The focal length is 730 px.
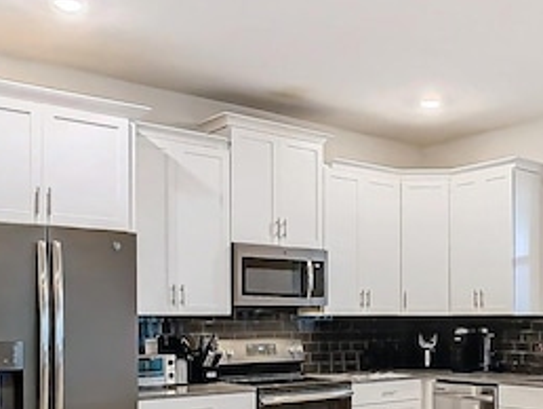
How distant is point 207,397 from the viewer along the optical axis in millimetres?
4271

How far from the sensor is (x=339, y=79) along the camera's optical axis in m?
4.73

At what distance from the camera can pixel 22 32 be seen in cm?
418

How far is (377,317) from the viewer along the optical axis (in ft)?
19.1

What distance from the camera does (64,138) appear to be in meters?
4.07

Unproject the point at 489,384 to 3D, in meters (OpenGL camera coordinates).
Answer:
(1.50, -1.23, -4.79)

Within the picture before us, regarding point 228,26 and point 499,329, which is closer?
point 228,26

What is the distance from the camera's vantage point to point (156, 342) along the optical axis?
475cm

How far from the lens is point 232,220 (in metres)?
4.84

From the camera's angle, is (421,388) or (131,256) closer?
(131,256)

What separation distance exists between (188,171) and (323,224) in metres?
1.06

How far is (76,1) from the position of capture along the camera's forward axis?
374 centimetres

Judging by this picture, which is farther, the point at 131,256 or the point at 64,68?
the point at 64,68

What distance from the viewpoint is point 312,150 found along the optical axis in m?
5.26

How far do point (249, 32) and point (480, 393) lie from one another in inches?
110

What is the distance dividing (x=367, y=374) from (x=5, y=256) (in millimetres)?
2784

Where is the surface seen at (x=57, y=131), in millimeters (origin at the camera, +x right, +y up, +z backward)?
(-1068, 344, -4063)

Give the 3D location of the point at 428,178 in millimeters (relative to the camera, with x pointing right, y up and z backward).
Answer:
(1233, 198, -5717)

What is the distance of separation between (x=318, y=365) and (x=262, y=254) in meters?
1.17

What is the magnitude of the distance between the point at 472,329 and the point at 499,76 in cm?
213

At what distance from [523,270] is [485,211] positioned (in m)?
0.52

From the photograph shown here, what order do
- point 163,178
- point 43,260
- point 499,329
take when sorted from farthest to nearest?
point 499,329
point 163,178
point 43,260

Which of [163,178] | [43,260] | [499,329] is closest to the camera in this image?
[43,260]
